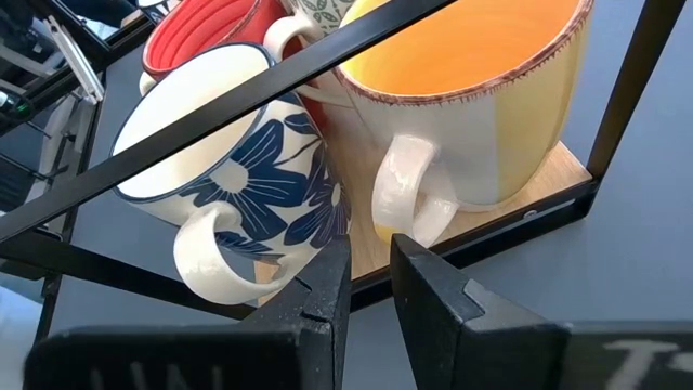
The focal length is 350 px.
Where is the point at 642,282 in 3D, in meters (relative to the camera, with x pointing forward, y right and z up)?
(0.195, 0.166, -0.048)

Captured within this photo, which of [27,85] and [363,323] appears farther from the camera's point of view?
[27,85]

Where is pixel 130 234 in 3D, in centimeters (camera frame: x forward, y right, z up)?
(38.5, -23.9, -4.2)

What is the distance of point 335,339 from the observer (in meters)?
0.065

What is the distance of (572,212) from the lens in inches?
8.97

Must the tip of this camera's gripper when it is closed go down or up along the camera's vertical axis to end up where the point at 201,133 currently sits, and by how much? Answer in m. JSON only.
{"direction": "up", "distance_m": 0.037}

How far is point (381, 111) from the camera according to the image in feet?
0.449

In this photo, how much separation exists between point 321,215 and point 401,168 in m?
0.052

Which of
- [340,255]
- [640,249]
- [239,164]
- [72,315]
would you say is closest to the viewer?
[340,255]

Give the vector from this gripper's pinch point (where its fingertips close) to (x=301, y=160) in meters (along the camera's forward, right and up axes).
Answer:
(0.043, -0.030, 0.034)

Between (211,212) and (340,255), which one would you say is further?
(211,212)

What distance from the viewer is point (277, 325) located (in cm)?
5.7

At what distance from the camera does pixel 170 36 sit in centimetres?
22.2

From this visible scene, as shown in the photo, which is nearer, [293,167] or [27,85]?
[293,167]

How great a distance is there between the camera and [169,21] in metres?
0.224

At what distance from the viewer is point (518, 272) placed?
225mm

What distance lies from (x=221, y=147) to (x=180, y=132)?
0.087 ft

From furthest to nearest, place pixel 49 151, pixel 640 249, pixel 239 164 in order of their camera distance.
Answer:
pixel 49 151
pixel 640 249
pixel 239 164

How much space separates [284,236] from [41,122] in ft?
2.149

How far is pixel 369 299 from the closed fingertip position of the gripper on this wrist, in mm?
149

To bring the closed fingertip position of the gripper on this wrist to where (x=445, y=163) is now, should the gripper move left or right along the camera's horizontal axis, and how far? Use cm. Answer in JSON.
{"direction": "right", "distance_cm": 3.2}

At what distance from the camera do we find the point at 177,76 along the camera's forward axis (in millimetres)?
176

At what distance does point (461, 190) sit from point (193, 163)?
119 mm

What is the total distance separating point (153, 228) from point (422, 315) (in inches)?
14.79

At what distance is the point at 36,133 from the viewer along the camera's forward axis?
0.569m

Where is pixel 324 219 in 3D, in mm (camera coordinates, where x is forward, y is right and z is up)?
(178, -11, -12)

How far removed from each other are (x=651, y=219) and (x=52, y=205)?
0.944 ft
